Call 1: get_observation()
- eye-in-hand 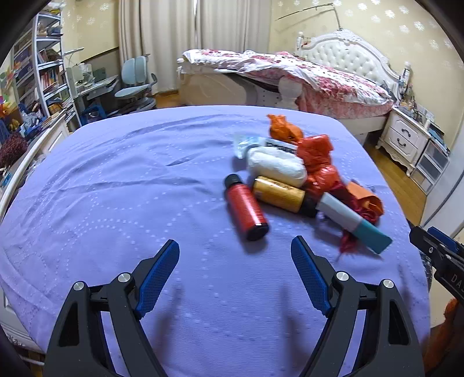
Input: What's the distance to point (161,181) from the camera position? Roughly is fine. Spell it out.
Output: Twenty centimetres
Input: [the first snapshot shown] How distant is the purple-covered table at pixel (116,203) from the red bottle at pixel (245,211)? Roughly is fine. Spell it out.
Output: Fifteen centimetres
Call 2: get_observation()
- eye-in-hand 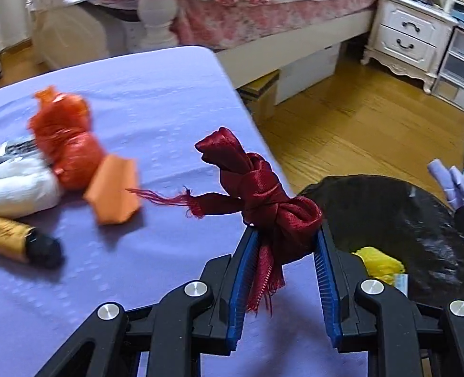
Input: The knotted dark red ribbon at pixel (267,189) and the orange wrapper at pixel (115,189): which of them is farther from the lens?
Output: The orange wrapper
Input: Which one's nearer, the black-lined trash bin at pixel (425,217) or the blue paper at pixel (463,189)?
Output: The blue paper
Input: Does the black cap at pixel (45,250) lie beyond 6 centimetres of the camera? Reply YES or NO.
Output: YES
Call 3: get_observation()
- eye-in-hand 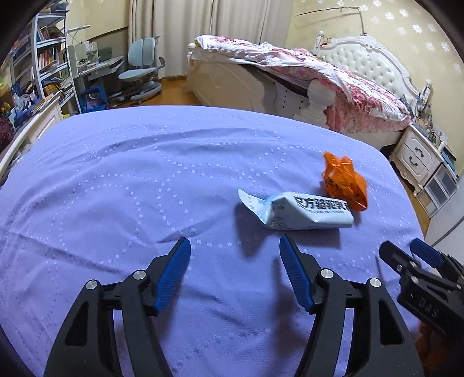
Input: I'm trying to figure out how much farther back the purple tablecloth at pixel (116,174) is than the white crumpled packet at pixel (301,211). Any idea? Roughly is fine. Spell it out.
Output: Four centimetres
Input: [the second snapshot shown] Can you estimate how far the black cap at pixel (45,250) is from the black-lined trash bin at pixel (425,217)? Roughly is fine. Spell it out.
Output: Forty-four centimetres
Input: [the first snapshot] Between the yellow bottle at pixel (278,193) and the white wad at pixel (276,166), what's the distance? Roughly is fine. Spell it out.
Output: Three centimetres
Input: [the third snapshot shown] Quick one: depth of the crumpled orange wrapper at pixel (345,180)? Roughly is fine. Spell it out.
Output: Fourteen centimetres
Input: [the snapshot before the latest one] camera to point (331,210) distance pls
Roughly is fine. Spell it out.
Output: Thirty-eight centimetres
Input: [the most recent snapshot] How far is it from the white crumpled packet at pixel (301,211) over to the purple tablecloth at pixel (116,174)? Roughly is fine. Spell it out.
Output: Eighteen centimetres
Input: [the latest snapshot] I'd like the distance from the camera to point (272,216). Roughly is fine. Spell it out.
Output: Twelve centimetres
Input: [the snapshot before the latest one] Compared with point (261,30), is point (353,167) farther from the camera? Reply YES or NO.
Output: YES
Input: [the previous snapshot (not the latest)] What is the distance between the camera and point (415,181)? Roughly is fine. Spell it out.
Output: One hundred two centimetres
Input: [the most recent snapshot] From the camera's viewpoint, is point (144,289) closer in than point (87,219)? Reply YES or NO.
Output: YES
